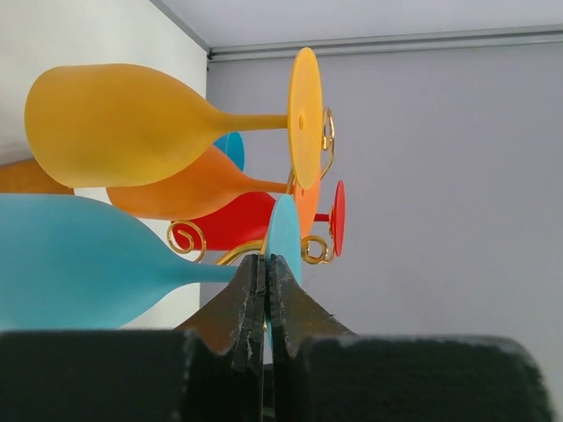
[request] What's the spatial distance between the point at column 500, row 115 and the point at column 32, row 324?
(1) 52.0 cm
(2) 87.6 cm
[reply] (2) 87.6 cm
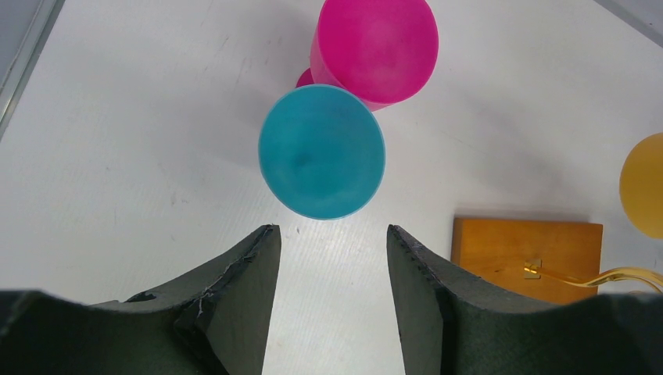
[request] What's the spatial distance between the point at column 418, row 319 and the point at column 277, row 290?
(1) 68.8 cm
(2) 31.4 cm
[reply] (2) 31.4 cm
